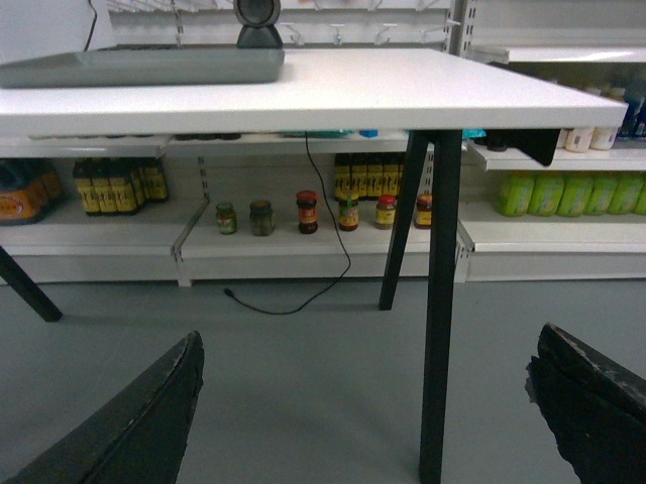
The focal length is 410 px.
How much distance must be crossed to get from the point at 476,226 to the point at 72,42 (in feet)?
4.019

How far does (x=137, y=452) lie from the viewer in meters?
0.070

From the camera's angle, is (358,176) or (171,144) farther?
(358,176)

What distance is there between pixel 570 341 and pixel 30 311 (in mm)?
1587

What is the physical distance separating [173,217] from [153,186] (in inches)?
7.12

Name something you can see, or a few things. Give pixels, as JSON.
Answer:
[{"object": "tray", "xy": [142, 66]}, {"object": "checkout", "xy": [403, 91]}]

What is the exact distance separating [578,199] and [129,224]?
159.6 cm

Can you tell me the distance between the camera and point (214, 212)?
5.056ft

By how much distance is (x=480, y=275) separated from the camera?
1392 millimetres

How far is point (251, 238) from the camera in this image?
4.445ft

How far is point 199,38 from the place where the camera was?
4.428 feet

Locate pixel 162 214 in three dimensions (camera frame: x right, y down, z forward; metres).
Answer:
(-0.628, -0.135, 1.505)

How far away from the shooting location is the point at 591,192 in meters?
1.430

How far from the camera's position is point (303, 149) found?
1.175m

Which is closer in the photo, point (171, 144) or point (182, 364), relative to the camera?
point (182, 364)

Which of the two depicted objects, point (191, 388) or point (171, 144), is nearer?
point (191, 388)

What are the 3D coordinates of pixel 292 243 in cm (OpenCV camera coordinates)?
(-12.4, -2.2, 131.6)

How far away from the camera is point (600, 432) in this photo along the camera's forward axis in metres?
0.077
